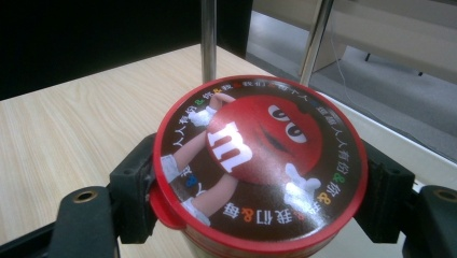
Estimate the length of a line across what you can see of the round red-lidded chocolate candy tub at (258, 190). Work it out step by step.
True size ≈ 6.7 cm
Edge pixels: (154, 166), (367, 166)
Apparent size = 367 - 154 = 213 px
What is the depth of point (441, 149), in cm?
127.0
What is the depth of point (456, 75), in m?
1.22
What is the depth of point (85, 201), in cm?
6.1
